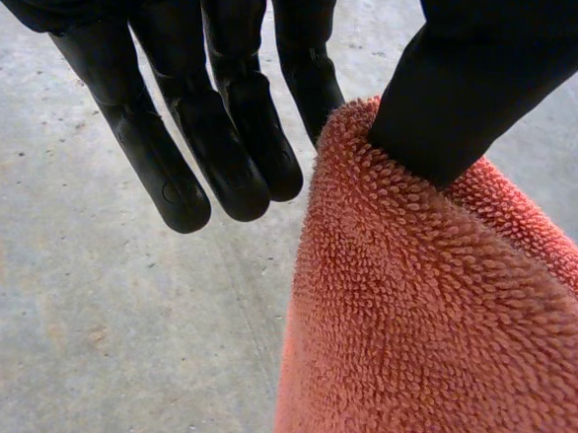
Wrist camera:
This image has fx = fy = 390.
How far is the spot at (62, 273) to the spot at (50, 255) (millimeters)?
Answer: 35
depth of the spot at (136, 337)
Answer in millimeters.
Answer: 641
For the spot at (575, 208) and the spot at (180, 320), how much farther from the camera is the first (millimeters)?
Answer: 397
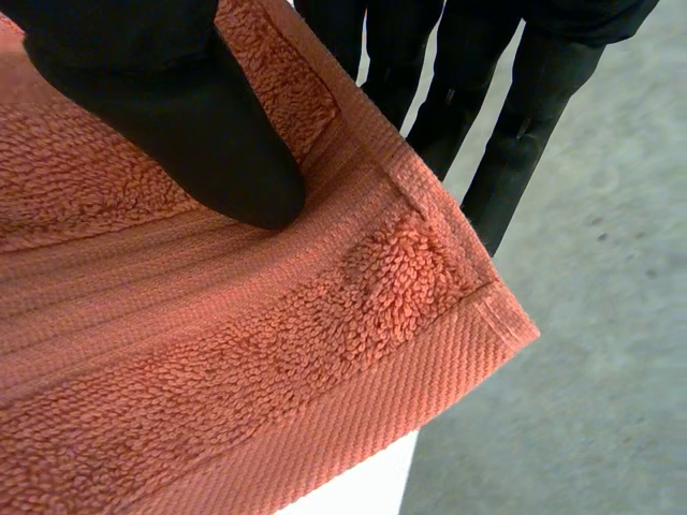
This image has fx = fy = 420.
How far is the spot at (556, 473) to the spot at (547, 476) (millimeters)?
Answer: 16
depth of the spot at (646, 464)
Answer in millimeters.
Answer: 620
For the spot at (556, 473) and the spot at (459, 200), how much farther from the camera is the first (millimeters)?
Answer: 112
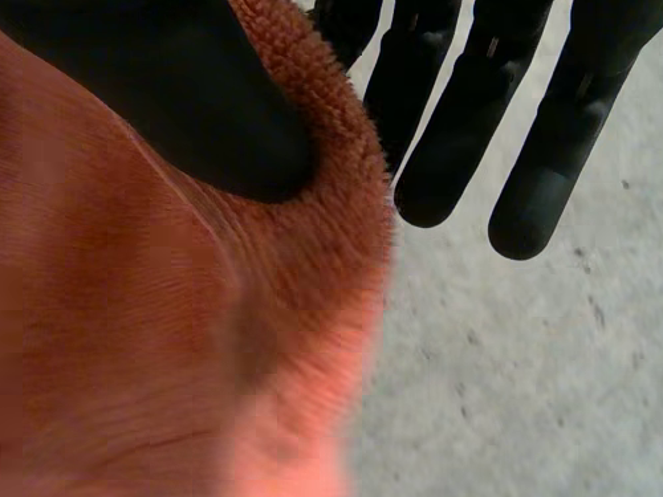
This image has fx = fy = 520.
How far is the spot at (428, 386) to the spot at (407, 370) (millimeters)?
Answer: 30
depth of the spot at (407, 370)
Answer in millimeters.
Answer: 573
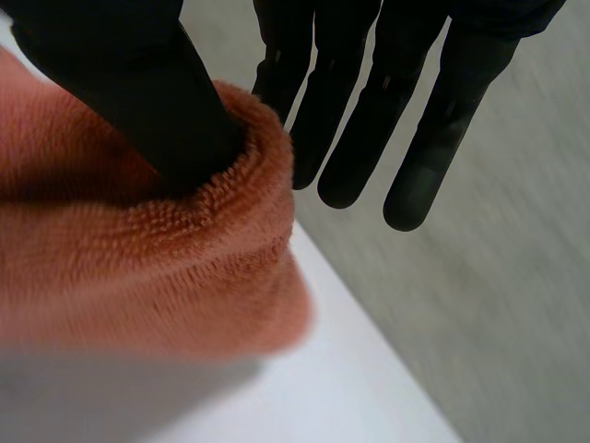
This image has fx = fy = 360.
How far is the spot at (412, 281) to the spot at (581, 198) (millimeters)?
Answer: 256
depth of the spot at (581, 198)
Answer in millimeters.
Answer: 491
